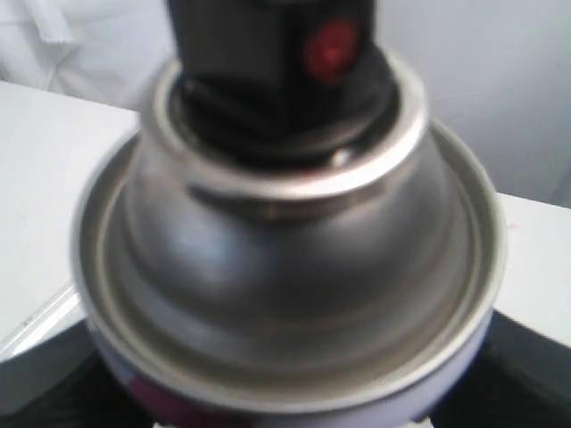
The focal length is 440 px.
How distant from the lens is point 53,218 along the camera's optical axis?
40.7cm

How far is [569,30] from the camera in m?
0.412

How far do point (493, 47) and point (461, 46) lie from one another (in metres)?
0.031

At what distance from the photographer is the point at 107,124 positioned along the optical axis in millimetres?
549

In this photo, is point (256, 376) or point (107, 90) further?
point (107, 90)

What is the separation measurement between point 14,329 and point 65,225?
11.1cm

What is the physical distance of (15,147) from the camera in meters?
0.516

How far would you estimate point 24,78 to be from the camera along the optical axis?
27.53 inches

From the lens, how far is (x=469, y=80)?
0.480 meters

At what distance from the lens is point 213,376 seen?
0.066m

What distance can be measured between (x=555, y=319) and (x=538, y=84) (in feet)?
0.873

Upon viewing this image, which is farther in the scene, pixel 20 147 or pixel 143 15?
pixel 143 15

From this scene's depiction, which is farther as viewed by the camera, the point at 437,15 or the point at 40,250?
the point at 437,15

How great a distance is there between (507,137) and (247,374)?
0.509 m

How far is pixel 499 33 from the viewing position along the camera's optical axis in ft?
1.449

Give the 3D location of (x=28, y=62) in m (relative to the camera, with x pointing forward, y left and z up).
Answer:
(0.688, 0.398, 0.205)

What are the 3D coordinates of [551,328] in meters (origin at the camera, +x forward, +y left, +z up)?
(0.284, -0.171, -0.086)
